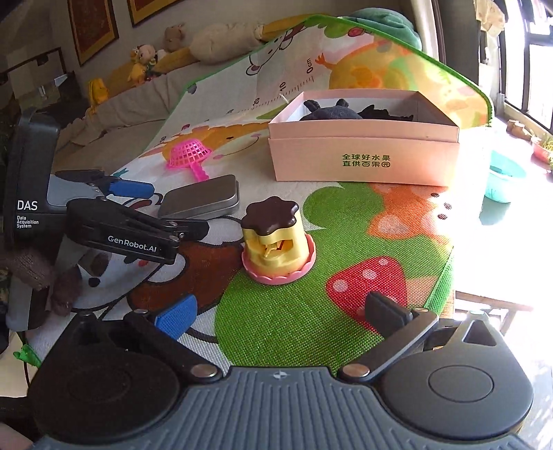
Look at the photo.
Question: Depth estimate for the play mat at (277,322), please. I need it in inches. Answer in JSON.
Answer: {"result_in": 6.0}

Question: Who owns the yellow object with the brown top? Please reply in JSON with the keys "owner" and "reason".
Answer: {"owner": null, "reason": "The owner of the object cannot be determined from a photo."}

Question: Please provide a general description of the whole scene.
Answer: The photo shows an indoor scene with a surface covered in a colourful pattern, on which several objects rest, including an open pink box and a yellow item with a brown top. Dark gripper parts are visible along the left side and the bottom of the view. Plush toys and framed items can be seen in the background.

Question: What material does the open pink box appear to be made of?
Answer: The open pink box appears to be made of cardboard.

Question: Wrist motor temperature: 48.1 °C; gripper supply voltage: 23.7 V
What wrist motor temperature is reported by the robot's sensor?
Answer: The reported wrist motor temperature is 48.1 °C.

